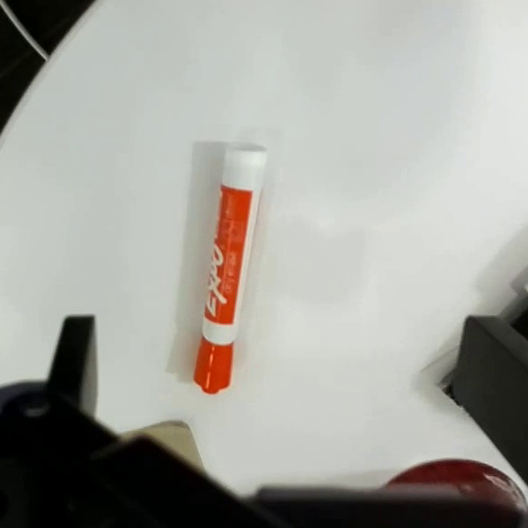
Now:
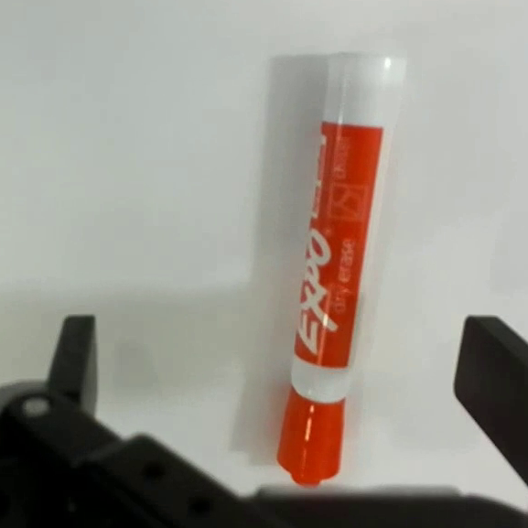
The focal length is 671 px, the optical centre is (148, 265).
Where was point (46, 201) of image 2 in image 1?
[57, 220]
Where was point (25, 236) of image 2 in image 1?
[43, 240]
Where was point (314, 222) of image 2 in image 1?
[215, 240]
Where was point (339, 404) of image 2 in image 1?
[230, 345]
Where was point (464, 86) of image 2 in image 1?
[305, 163]
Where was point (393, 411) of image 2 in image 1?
[265, 351]
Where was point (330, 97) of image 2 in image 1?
[225, 171]
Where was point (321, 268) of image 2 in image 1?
[218, 267]
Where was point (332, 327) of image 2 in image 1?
[224, 301]
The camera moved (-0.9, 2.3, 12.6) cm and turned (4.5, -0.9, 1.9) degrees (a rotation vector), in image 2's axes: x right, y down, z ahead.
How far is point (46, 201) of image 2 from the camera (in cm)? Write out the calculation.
In image 1: (57, 220)
Lens distortion: small
Corrected for the turn = (57, 220) rotated by (-4.5, 0.9, -1.9) degrees = (67, 276)
Shift in y = 276 - 201 = 75 px
Pixels from centre = 276 - 265 = 11 px
Depth = (focal length × move down - pixels from centre × move ahead) / shift = (671 × 2.3 - 11 × 12.6) / 75 = (1543.3 - 138.6) / 75 = 1404.7 / 75 = 18.7 cm
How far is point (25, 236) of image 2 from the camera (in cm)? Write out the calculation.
In image 1: (43, 240)
Lens distortion: small
Corrected for the turn = (43, 240) rotated by (-4.5, 0.9, -1.9) degrees = (54, 296)
Shift in y = 296 - 236 = 60 px
Pixels from centre = 296 - 265 = 31 px
Depth = (focal length × move down - pixels from centre × move ahead) / shift = (671 × 2.3 - 31 × 12.6) / 60 = (1543.3 - 390.6) / 60 = 1152.7 / 60 = 19.2 cm
